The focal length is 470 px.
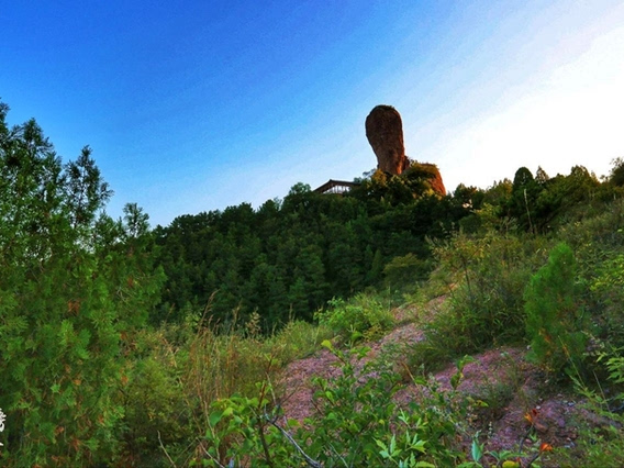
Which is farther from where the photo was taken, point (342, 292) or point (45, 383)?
point (342, 292)

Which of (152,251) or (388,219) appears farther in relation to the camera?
(388,219)

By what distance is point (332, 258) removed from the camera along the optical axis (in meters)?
16.3

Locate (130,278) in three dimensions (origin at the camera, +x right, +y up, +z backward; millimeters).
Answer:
(-1290, -316, -3291)

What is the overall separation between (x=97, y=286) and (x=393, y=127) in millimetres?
35436

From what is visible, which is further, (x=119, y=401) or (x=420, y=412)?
(x=119, y=401)

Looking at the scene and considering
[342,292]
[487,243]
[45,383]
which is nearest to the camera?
[45,383]

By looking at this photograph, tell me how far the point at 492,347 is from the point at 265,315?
38.2ft

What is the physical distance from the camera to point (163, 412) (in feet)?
11.7

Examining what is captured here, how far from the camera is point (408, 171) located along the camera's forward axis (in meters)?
28.7

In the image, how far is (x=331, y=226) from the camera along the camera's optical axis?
1804cm

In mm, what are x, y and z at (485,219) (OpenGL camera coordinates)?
(4347, 372, -11925)

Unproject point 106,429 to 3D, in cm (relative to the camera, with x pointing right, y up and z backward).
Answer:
(-130, -123, -293)

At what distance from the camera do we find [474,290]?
16.3 feet

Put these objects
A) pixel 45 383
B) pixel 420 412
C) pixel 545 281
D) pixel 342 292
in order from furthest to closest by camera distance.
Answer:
pixel 342 292 → pixel 545 281 → pixel 45 383 → pixel 420 412

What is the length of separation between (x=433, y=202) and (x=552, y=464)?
16.8 m

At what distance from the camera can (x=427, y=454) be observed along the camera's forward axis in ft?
6.57

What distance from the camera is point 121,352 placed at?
10.7 ft

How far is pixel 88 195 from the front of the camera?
129 inches

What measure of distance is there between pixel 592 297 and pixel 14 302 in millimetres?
4341

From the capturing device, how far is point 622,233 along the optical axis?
5.98 m

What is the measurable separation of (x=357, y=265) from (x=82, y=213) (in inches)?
518

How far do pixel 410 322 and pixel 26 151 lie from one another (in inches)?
188
